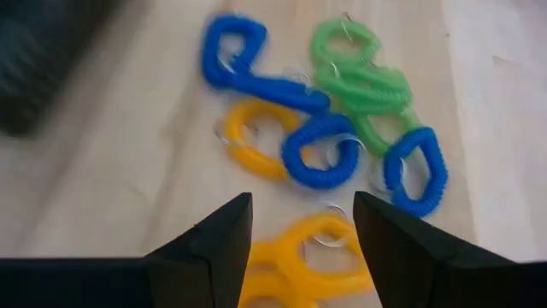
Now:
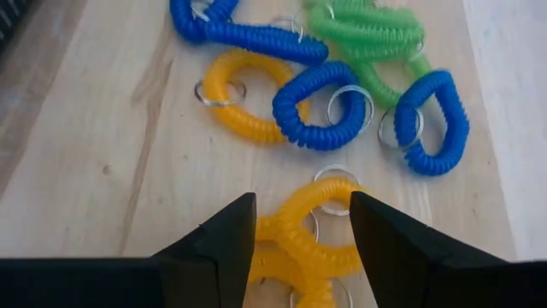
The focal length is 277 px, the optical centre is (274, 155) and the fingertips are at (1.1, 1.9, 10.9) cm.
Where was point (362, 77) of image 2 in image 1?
[358, 127]
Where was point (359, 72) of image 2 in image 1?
[356, 122]
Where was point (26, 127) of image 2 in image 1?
[73, 153]
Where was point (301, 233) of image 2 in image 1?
[297, 258]
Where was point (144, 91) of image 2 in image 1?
[171, 126]
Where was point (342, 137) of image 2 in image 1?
[337, 179]
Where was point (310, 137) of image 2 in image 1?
[311, 177]
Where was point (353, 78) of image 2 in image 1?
[350, 128]
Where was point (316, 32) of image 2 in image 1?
[321, 86]
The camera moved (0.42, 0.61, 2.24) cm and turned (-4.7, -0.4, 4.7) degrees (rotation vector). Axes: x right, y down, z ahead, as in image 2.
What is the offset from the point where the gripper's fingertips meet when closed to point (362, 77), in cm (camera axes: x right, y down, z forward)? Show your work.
In image 1: (358, 127)
Lens distortion: small
Without the rotation = (358, 127) rotated by (4.7, 0.4, -4.7) degrees = (358, 97)
Parallax in y = 97 - 77 = 20 px
Pixels from centre = 97 - 155 = -58 px
Depth = (focal length * move down - pixels from centre * move ahead) / parallax = (277 * 0.61 - (-58) * 2.24) / 20 = (168.97 - (-129.92)) / 20 = 298.89 / 20 = 14.9 cm
Right of the camera = (x - centre x) * depth / focal length = (362 - 274) * 14.9 / 277 = 4.7 cm
Down from the camera = (y - centre y) * depth / focal length = (77 - 155) * 14.9 / 277 = -4.2 cm
From the fingertips = (right, down, depth) - fingertips = (4.7, -4.2, 14.9) - (1.1, 1.9, 10.9) = (3.6, -6.1, 4.0) cm
Between the fingers? no
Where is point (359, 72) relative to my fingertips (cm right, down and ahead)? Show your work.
In image 1: (356, 122)
Lens distortion: small
Without the rotation = (356, 122) rotated by (4.7, 0.4, -4.7) degrees = (355, 92)
Parallax in y = 92 - 72 = 20 px
Pixels from centre = 92 - 155 = -63 px
Depth = (focal length * move down - pixels from centre * move ahead) / parallax = (277 * 0.61 - (-63) * 2.24) / 20 = (168.97 - (-141.12)) / 20 = 310.09 / 20 = 15.5 cm
Right of the camera = (x - centre x) * depth / focal length = (359 - 274) * 15.5 / 277 = 4.8 cm
Down from the camera = (y - centre y) * depth / focal length = (72 - 155) * 15.5 / 277 = -4.6 cm
From the fingertips = (right, down, depth) - fingertips = (4.8, -4.6, 15.5) - (1.1, 1.9, 10.9) = (3.7, -6.5, 4.6) cm
Between the fingers? no
